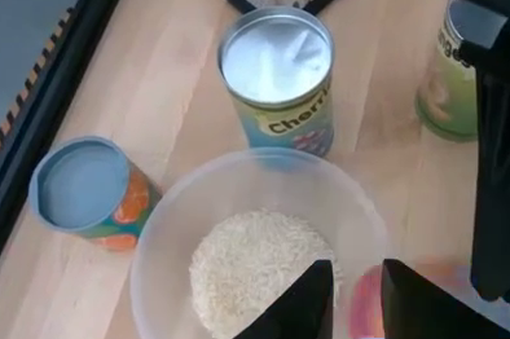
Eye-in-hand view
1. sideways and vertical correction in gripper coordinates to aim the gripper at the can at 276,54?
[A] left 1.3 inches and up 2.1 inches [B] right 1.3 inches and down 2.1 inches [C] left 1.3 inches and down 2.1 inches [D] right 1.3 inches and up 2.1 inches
[A] left 1.3 inches and up 2.1 inches
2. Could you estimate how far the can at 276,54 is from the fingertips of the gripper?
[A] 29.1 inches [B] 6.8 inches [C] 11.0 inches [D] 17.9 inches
[B] 6.8 inches
